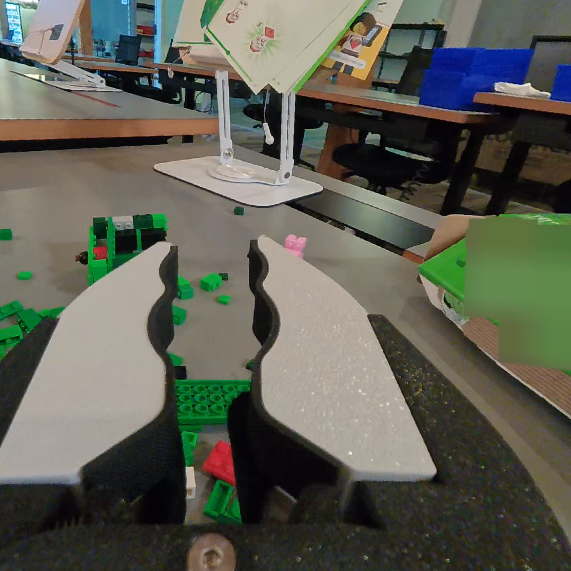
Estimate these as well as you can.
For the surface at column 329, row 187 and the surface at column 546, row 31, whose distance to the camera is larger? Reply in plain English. The surface at column 546, row 31 is farther.
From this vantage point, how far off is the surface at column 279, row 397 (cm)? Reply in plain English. Its depth is about 7.6 centimetres.
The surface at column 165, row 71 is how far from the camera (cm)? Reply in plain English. Approximately 333.9 centimetres.
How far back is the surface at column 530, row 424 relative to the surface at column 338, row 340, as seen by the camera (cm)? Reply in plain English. Something like 16.8 centimetres.
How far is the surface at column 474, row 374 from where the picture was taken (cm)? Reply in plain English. The surface at column 474, row 374 sits about 29.1 centimetres away.
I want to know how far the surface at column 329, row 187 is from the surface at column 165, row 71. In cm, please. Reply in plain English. I get 335.3 centimetres.
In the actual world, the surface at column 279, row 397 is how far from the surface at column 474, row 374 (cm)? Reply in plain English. I get 24.8 centimetres.
